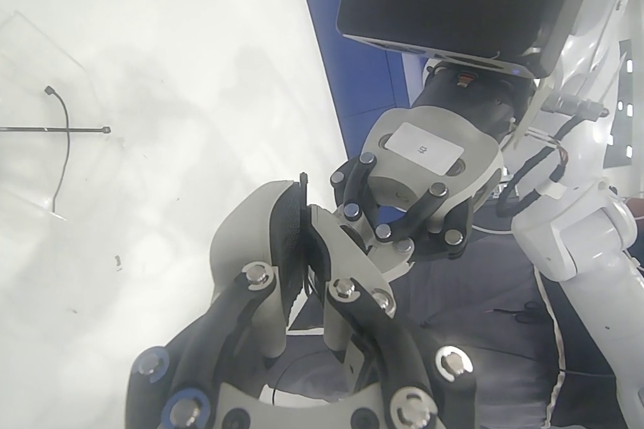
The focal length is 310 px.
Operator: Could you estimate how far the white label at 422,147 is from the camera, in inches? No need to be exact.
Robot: 7 in
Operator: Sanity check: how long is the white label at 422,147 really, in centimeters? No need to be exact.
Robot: 4 cm
